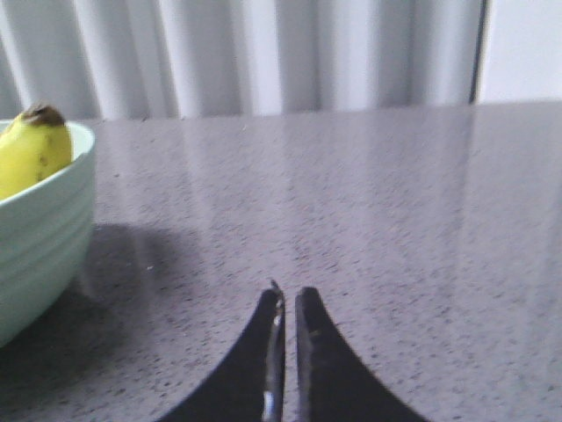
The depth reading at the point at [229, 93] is 0.660 m.
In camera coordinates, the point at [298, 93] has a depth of 0.644 m.
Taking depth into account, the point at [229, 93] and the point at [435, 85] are 0.301 m apart.
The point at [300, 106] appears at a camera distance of 0.655 m.
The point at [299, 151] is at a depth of 0.493 m.
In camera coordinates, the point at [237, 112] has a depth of 0.672 m.
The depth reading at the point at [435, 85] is 0.611 m.
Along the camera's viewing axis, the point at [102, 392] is 0.204 m out.
